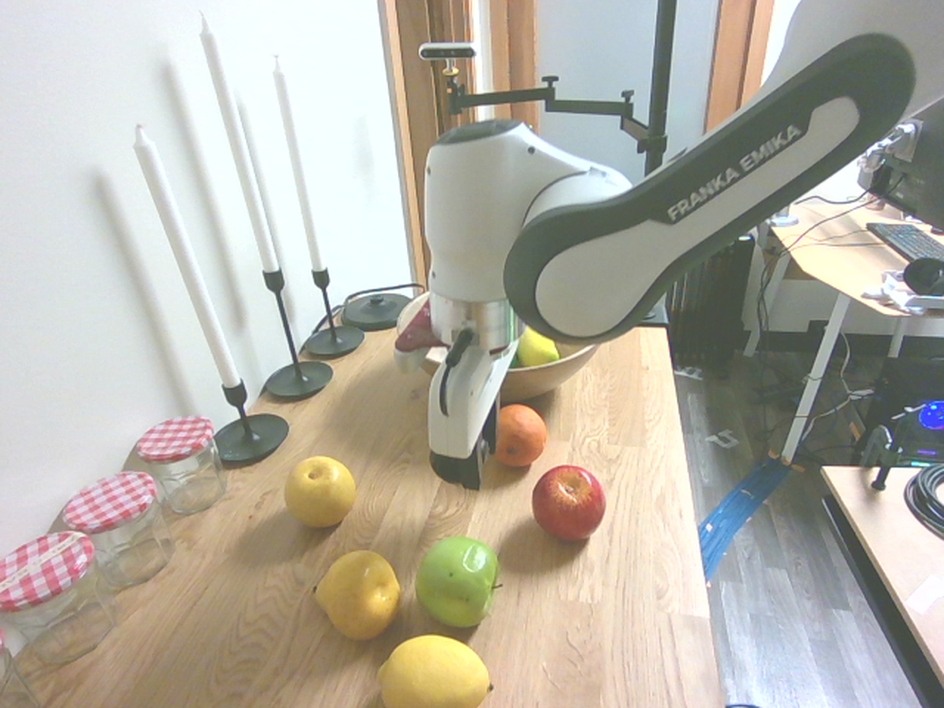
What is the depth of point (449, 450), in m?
0.49
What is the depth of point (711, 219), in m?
0.35
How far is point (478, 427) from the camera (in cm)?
51.6
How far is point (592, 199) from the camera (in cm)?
38.0
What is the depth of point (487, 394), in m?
0.53
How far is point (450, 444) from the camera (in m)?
0.49
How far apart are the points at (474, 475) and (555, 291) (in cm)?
28.7
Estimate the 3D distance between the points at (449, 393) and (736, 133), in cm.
26.5
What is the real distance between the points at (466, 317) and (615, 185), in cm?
15.6
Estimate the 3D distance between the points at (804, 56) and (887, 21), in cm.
4.3
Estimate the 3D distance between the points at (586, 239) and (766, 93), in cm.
12.8
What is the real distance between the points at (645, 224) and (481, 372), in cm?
19.8
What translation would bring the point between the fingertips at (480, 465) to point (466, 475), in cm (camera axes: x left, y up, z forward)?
1.4, -0.5, -3.0
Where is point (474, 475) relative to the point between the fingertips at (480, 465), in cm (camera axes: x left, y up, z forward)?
0.6, -0.4, -3.4
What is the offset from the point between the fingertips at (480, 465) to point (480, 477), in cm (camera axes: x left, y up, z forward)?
0.0, -0.5, -3.5
